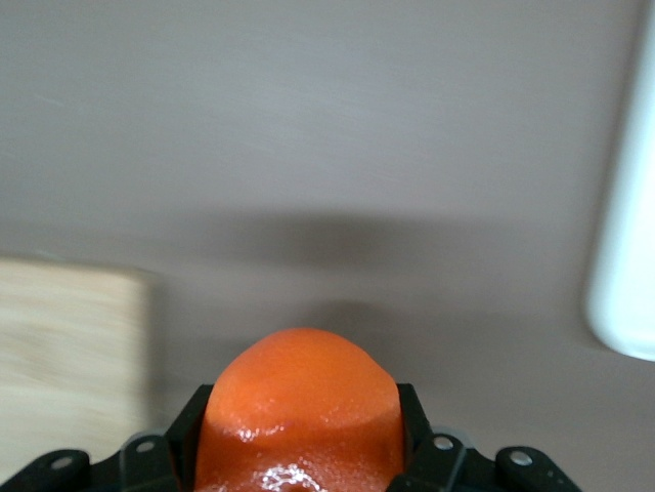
point <565, 374> observed depth:
24.4 centimeters
point <356, 30> depth (from camera):
20.7 centimeters
Euclidean distance point <387, 241> to point <356, 30>:
11.4 centimeters
point <41, 85> depth estimate:
21.2 centimeters
